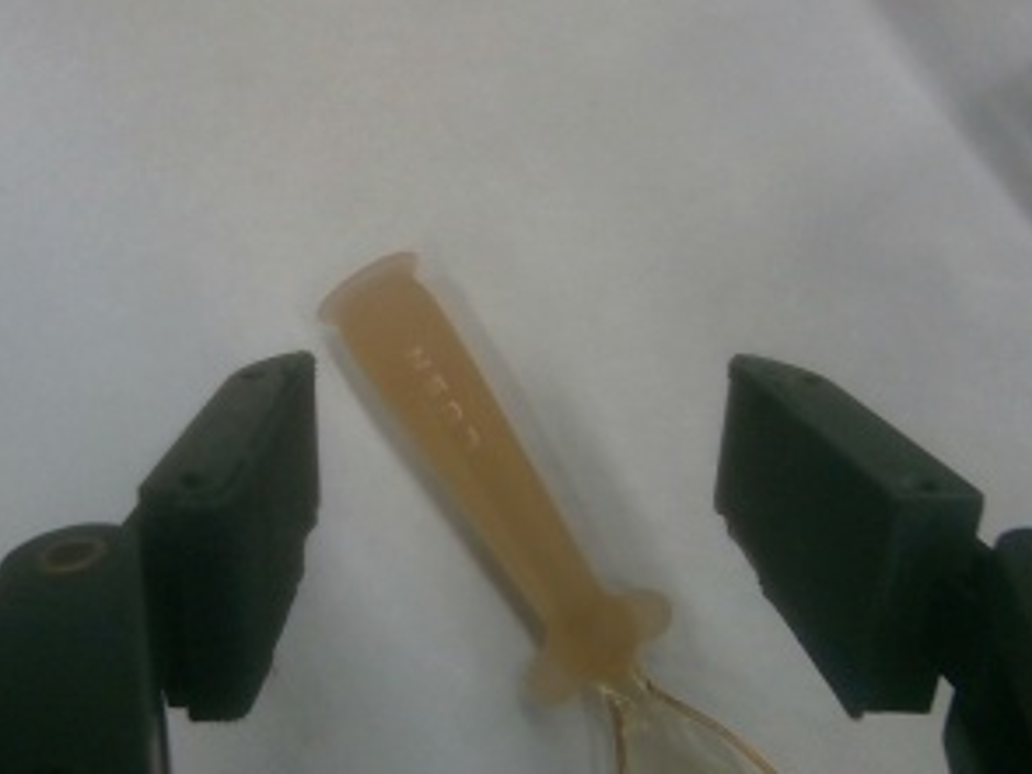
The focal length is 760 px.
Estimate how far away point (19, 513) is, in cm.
14.2
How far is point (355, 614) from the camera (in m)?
0.138
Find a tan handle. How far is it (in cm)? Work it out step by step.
Location: (404, 341)
Edges: (381, 263), (617, 676)
Apparent size = √((617 − 381)² + (676 − 263)²) = 476 px
True size ≈ 8.8 cm
Distance from the camera = focal length × true size ÷ apparent size = 760 × 8.8 ÷ 476 = 14.1 cm
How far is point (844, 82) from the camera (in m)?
0.158
